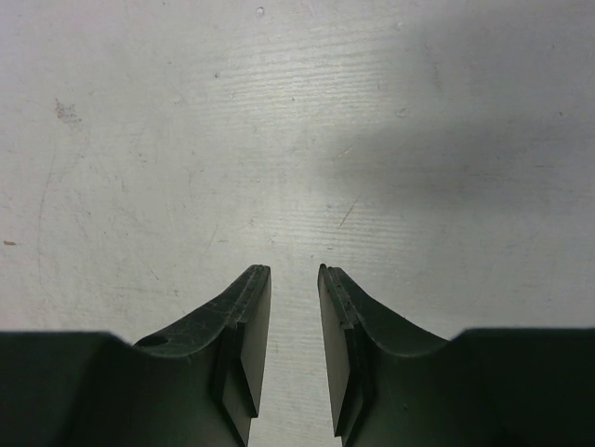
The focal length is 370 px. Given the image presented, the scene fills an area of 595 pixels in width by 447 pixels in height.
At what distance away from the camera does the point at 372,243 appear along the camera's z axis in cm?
20.5

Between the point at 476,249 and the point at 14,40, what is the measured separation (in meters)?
0.29

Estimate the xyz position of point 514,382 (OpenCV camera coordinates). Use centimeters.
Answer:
(1.8, 1.3, 2.9)

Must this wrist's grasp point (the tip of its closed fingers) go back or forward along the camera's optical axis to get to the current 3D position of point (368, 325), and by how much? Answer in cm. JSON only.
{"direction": "back", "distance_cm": 6.7}

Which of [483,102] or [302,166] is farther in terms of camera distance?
[302,166]

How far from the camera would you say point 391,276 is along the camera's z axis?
209 mm

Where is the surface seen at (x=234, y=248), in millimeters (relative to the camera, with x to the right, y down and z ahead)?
(-38, 16, 230)

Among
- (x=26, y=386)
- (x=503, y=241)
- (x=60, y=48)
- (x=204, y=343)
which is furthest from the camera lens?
(x=60, y=48)

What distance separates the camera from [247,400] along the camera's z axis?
9.0 cm

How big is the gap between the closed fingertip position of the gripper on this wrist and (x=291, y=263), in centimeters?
7.4

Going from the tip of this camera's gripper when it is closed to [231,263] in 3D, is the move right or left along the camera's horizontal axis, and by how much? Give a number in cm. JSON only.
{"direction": "left", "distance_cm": 3.8}

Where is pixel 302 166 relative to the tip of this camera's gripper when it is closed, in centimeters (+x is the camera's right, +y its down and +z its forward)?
(0.7, -4.9, 5.0)

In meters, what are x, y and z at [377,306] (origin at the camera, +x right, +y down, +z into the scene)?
(0.021, 0.022, 0.095)

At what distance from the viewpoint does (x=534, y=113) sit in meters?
0.16

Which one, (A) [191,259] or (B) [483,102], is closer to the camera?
(B) [483,102]

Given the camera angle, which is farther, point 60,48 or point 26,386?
point 60,48

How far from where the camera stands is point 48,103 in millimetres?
227

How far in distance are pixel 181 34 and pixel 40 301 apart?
0.804ft

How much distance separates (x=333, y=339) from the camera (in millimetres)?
102

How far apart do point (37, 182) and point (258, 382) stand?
234 millimetres

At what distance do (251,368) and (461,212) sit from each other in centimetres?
14.0

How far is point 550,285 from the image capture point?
188 millimetres

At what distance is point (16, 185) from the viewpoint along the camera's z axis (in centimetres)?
25.9

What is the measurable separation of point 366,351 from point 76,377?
4.6cm

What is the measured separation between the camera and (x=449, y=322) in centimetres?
21.0

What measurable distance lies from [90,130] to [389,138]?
0.18 m

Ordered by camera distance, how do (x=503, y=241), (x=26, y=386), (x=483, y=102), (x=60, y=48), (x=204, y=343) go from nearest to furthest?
(x=26, y=386), (x=204, y=343), (x=483, y=102), (x=503, y=241), (x=60, y=48)
